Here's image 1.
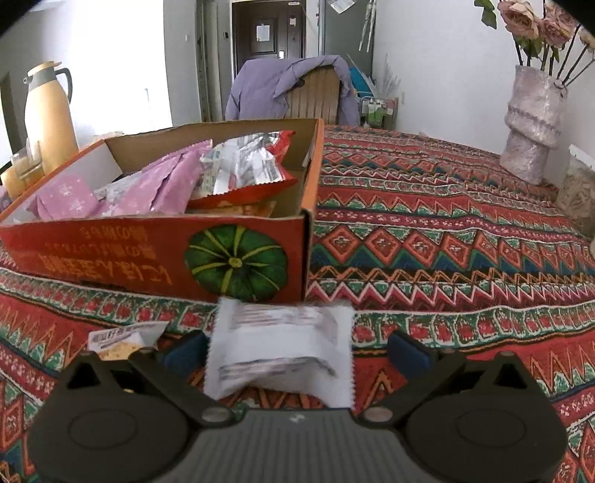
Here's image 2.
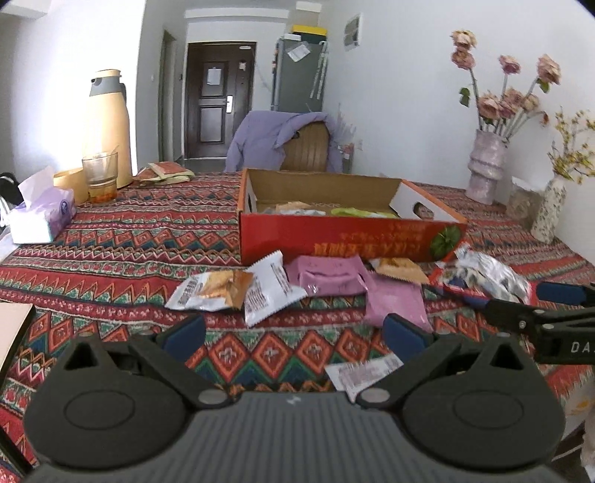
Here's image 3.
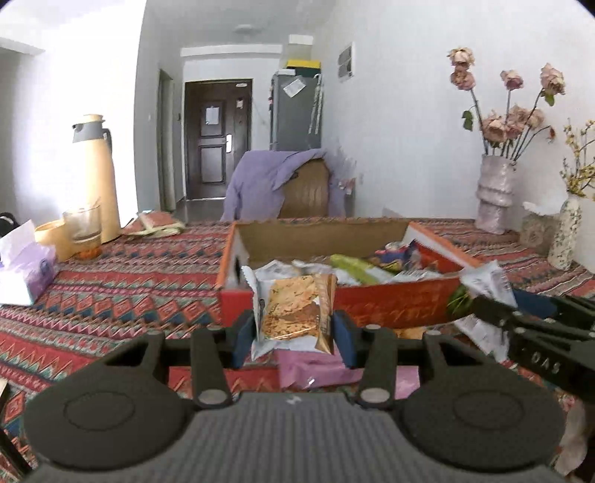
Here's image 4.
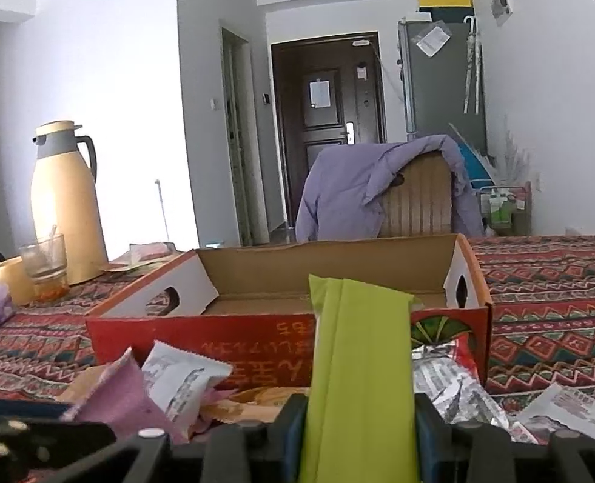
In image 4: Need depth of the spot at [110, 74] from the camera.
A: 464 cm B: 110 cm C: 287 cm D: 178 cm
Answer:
C: 287 cm
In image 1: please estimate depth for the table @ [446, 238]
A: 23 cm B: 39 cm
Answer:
A: 23 cm
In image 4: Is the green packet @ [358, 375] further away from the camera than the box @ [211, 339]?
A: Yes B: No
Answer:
B: No
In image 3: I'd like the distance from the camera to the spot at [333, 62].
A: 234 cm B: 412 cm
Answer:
A: 234 cm
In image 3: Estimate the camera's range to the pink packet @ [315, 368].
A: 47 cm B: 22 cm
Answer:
B: 22 cm
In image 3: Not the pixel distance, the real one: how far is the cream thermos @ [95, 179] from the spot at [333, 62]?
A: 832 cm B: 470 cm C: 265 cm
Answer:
C: 265 cm
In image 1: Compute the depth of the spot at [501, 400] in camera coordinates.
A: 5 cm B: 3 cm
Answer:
A: 5 cm
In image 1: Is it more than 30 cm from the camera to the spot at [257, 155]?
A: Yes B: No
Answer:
B: No
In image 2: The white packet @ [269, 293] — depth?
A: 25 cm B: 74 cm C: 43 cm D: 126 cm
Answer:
A: 25 cm
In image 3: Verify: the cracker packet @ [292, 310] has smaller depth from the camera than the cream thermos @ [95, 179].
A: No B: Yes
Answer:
B: Yes
